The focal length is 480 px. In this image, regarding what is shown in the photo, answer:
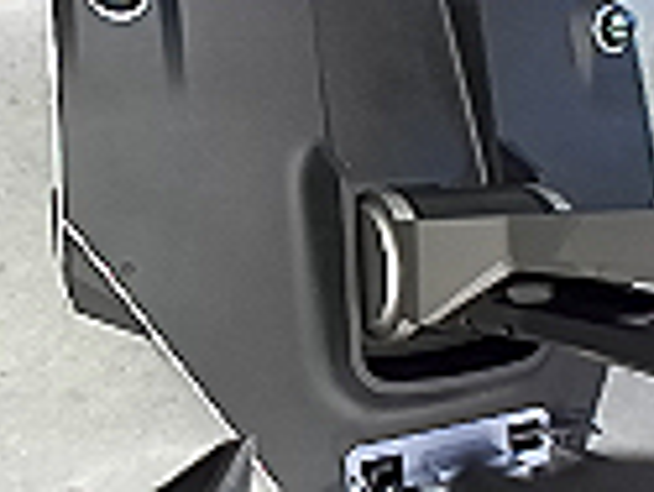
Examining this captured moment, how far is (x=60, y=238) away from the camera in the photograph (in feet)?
1.219

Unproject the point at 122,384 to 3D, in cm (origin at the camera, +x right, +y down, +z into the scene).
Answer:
(-29.1, 19.8, 67.3)

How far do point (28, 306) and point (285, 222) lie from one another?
44.5cm

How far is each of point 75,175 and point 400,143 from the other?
0.308 metres

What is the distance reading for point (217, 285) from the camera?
390mm

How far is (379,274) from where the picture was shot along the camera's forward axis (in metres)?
0.366

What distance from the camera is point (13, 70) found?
628mm

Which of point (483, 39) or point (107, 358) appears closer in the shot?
point (483, 39)

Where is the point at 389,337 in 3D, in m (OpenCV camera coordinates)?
(0.050, 0.073, 0.377)

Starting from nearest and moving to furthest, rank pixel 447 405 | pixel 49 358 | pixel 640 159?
pixel 447 405 < pixel 640 159 < pixel 49 358

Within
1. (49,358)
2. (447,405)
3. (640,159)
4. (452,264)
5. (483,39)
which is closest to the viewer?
(452,264)

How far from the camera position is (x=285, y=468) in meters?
0.394

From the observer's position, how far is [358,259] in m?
0.386

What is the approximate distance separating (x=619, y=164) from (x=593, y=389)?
26.2cm

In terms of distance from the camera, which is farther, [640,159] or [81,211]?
[640,159]

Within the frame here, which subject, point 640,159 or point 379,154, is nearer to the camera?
point 379,154

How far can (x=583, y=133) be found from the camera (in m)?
0.548

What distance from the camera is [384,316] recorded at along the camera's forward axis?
0.364 meters

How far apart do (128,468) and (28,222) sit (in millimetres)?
366

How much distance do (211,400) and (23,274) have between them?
0.418m

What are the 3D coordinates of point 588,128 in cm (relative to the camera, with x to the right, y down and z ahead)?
(30.1, -13.6, 55.2)

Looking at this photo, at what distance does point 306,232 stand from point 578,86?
38.0 centimetres

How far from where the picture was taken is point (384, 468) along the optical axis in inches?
16.42
